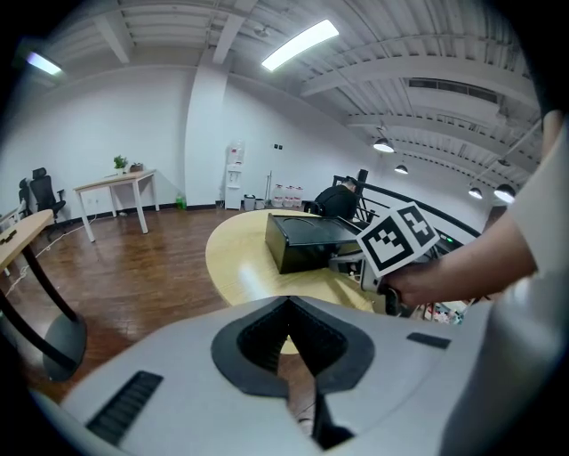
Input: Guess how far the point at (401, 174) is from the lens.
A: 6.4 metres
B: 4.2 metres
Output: B
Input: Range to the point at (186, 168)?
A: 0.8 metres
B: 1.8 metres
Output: B
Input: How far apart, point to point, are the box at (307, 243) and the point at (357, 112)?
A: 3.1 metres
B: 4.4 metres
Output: B
